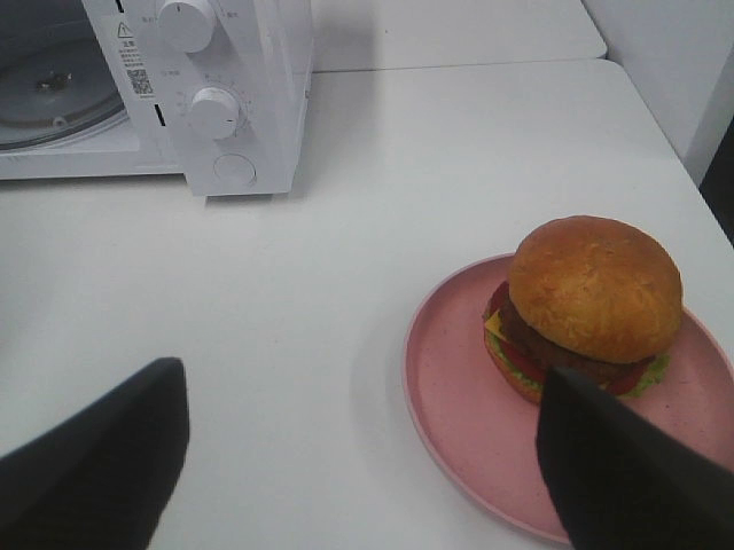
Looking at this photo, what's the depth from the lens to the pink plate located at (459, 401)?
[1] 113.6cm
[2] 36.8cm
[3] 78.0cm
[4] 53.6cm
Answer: [2]
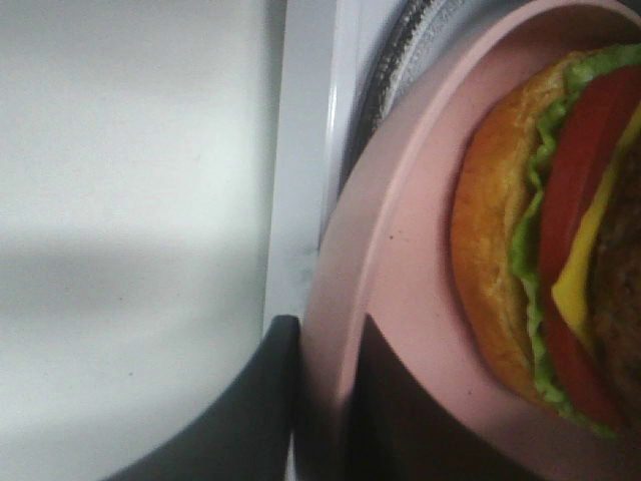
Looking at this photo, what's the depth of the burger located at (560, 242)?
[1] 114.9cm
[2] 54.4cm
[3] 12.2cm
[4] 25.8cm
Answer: [3]
